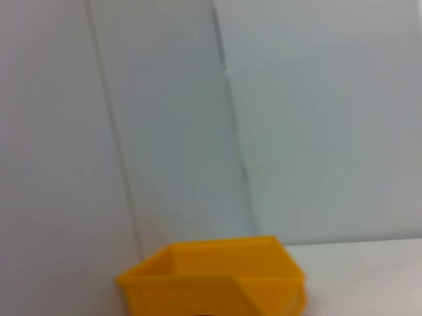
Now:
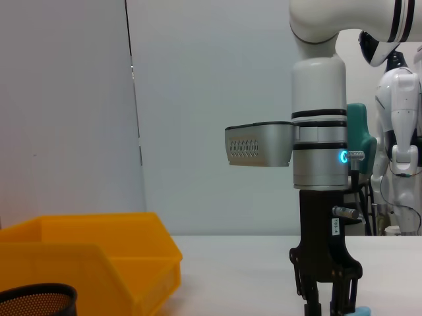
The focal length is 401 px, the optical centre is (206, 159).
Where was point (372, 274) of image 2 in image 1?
out of view
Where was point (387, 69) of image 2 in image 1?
out of view
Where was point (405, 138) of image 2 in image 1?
out of view
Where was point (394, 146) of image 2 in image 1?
out of view
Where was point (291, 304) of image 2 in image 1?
out of view
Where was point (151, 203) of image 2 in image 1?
[257, 215]
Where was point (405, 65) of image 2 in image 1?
out of view
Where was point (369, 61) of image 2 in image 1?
out of view
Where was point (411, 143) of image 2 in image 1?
out of view
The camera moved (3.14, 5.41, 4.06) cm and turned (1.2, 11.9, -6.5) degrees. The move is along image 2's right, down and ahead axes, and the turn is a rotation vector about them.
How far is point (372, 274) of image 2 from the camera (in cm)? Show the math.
Match in image 1: out of view, so can't triangulate
Estimated depth ≈ 58.0 cm
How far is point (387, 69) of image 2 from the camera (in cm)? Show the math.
Match in image 1: out of view, so can't triangulate
Estimated depth ≈ 201.9 cm
